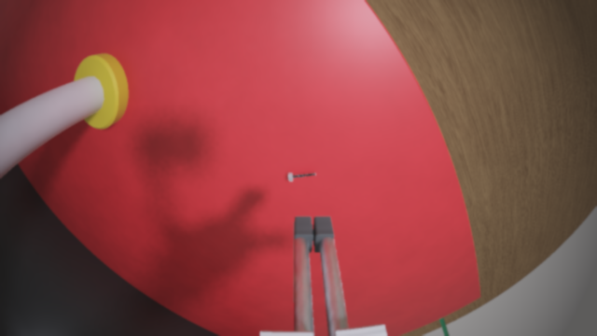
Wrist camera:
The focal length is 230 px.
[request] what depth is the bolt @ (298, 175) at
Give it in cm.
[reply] 23.8 centimetres
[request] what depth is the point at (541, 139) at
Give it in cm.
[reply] 107.5 centimetres
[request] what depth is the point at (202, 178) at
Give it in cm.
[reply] 25.1 centimetres
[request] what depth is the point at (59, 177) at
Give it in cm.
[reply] 26.5 centimetres
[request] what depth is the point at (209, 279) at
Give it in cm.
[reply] 36.2 centimetres
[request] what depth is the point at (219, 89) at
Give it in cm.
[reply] 20.0 centimetres
